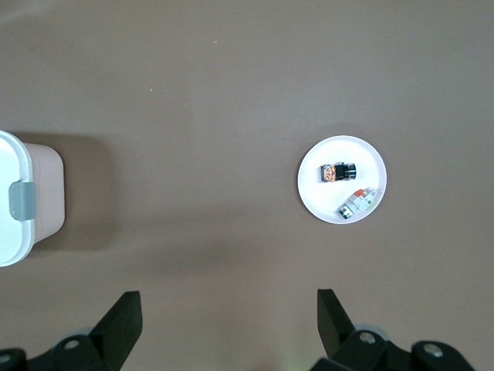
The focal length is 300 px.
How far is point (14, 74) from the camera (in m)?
0.626
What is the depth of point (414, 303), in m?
0.660
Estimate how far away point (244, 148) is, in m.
0.633
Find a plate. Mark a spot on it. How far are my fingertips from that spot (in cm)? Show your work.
Where the fingertips would meet: at (229, 295), depth ≈ 16.4 cm
Plate: at (323, 199), depth ≈ 63.6 cm
Forward = object depth - fingertip depth = 63.6 - 16.4 = 47.2 cm
Right of the fingertips ≈ 16.9 cm
Down from the fingertips ≈ -3.4 cm
Distance = √(forward² + right² + down²) = √(47.2² + 16.9² + (-3.4)²) = 50.2 cm
